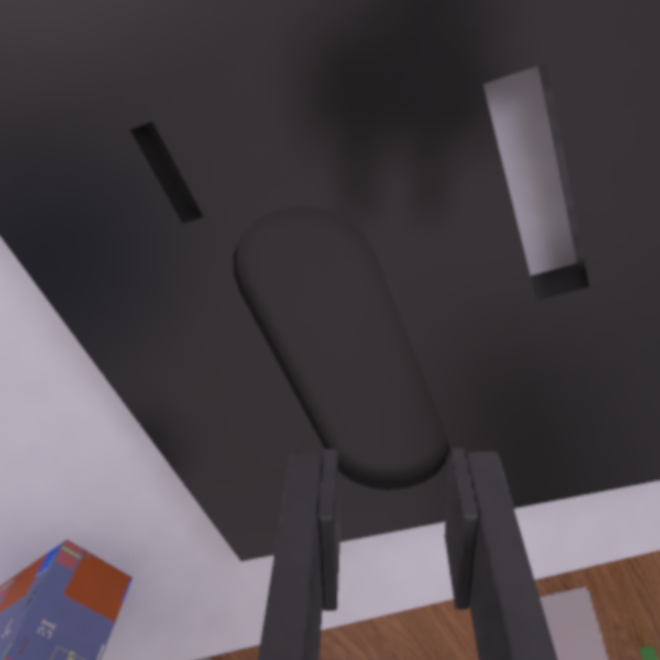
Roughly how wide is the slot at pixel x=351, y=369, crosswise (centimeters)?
4.0
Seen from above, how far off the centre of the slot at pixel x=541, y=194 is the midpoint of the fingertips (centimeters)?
4.6
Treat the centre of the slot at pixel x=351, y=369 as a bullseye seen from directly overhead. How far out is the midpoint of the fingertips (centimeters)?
3.0
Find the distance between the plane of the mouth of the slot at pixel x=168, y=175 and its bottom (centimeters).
0.6
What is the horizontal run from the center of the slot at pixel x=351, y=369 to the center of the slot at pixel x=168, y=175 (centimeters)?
7.5
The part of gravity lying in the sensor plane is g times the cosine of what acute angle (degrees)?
54
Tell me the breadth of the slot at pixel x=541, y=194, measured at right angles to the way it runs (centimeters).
1.4
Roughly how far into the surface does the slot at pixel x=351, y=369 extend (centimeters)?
0.4
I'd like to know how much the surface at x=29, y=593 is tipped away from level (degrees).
89
